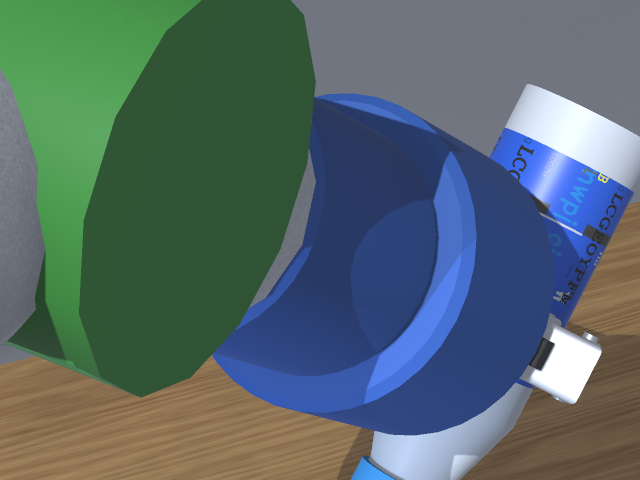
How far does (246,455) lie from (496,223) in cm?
46.7

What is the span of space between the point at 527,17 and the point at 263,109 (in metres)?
2.689

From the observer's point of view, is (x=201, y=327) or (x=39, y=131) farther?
(x=201, y=327)

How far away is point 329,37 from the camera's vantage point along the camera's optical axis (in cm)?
303.1

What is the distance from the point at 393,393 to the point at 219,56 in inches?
6.33

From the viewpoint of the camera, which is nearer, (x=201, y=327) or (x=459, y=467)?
(x=201, y=327)

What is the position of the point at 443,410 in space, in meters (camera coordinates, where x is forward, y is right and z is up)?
(0.560, 0.033, -0.046)

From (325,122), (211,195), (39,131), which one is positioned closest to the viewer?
(39,131)

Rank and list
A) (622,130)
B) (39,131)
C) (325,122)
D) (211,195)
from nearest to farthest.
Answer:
1. (39,131)
2. (211,195)
3. (325,122)
4. (622,130)

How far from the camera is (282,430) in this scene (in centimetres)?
100.1

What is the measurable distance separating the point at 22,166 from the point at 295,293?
0.119 meters

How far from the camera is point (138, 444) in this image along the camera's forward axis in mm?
994

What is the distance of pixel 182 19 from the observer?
1.235ft

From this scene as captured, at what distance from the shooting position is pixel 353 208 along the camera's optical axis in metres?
0.484

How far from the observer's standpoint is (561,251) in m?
0.619

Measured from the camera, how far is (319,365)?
520mm

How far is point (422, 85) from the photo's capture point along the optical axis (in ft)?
9.612

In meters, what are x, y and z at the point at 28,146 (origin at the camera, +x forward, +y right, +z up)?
(0.372, -0.052, 0.017)

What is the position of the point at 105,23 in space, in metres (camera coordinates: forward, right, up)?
(0.377, -0.039, 0.039)

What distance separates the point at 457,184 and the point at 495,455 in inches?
18.66

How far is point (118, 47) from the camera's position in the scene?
1.224 ft

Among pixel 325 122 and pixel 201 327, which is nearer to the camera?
pixel 201 327

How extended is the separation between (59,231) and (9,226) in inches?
0.43
